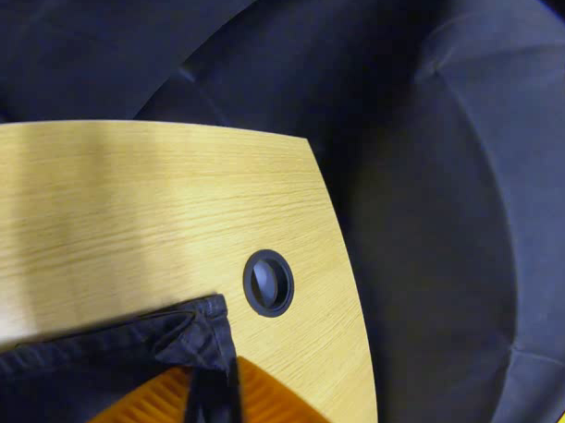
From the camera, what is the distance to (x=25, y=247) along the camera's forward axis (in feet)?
0.342

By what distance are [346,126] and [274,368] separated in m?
0.320

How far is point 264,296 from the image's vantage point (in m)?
0.224

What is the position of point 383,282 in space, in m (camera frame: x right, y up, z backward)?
(0.124, -0.092, -0.333)

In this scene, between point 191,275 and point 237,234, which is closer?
point 191,275

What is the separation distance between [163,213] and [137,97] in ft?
1.429

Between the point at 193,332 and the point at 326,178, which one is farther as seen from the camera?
the point at 326,178

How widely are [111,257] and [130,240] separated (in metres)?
0.017

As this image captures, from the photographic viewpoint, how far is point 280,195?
0.934 ft

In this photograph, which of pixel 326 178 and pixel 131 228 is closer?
pixel 131 228

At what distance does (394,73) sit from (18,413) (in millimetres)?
448

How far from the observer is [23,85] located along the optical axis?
373mm

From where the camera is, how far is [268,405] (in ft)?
0.273

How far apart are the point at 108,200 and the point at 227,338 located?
12.6 centimetres

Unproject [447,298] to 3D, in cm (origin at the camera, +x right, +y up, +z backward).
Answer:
(18.6, -10.0, -27.7)

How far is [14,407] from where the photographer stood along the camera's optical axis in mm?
61

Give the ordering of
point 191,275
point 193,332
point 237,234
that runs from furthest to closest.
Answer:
point 237,234 > point 191,275 > point 193,332

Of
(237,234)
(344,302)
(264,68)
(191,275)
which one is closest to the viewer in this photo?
(191,275)

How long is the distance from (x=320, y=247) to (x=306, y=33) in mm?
345

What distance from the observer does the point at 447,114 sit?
0.253 m

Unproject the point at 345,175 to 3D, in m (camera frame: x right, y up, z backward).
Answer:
(0.080, 0.053, -0.364)

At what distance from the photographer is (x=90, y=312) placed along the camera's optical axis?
120 millimetres

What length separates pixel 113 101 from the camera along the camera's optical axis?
0.469 metres
